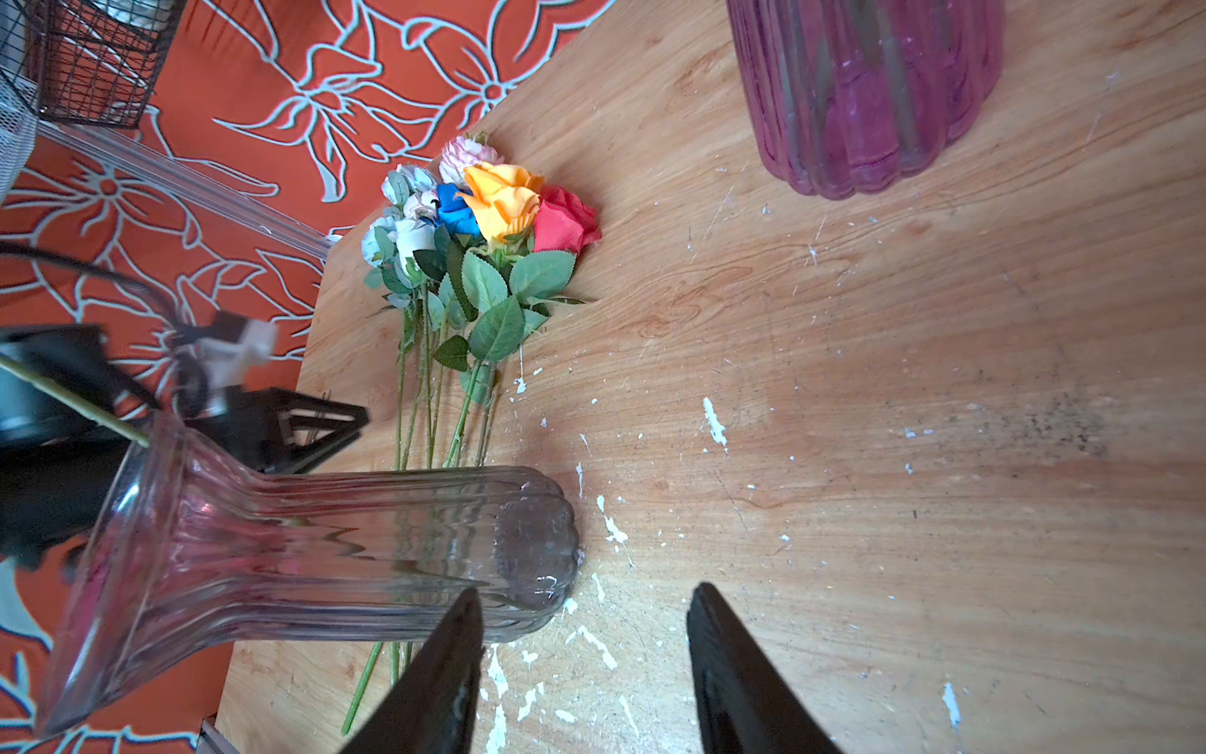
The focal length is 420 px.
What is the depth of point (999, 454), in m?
0.169
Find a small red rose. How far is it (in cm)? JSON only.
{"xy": [567, 226], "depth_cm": 32.4}
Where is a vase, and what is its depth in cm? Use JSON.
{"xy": [869, 80], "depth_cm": 17.6}
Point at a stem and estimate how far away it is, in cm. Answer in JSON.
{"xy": [362, 689], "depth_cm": 38.4}
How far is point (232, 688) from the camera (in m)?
0.558
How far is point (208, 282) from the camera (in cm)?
69.7
